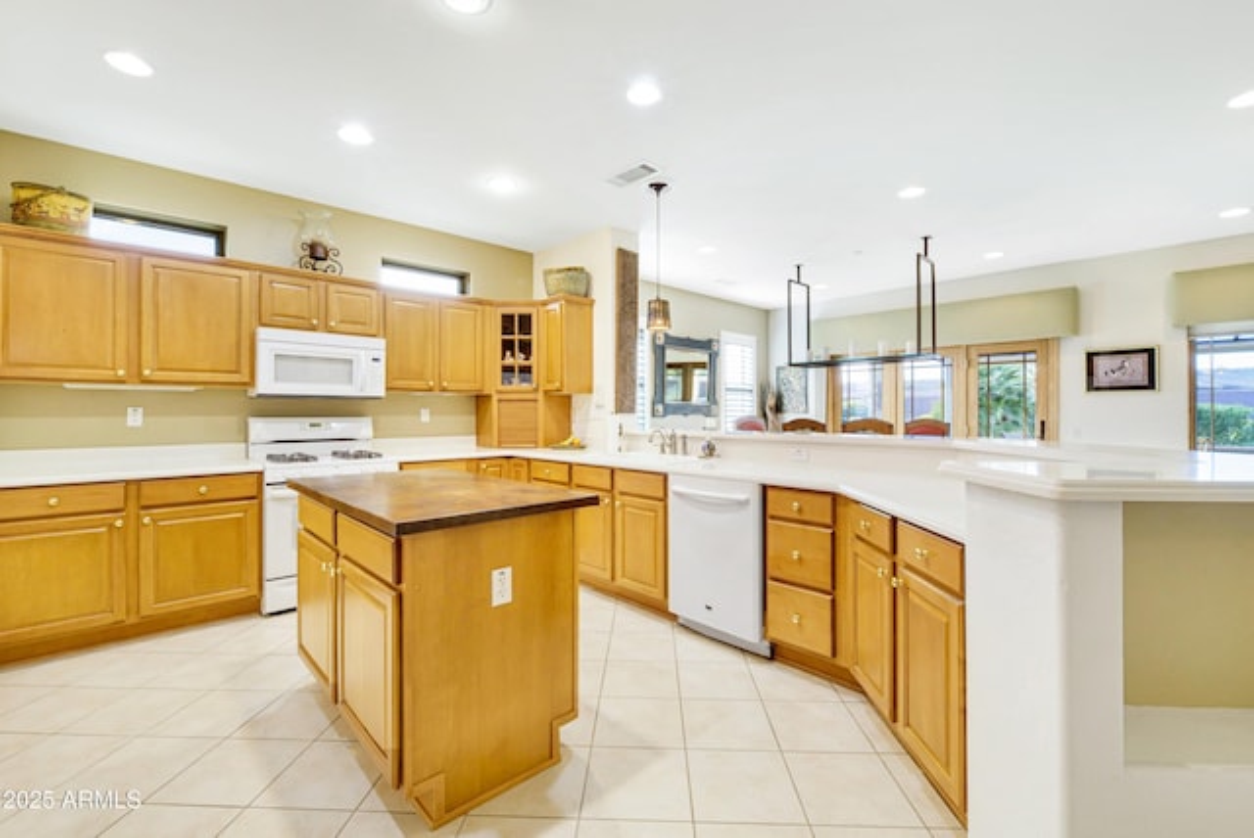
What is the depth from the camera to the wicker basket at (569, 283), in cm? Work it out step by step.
Opposite edges: (543, 281), (591, 281)
Actual size parallel to the image plane ≈ 39.6 cm
Apparent size = 591 - 543 = 48 px
Focal length ≈ 530 px
Depth = focal length · actual size / apparent size = 530 · 39.6 / 48 = 437.2 cm
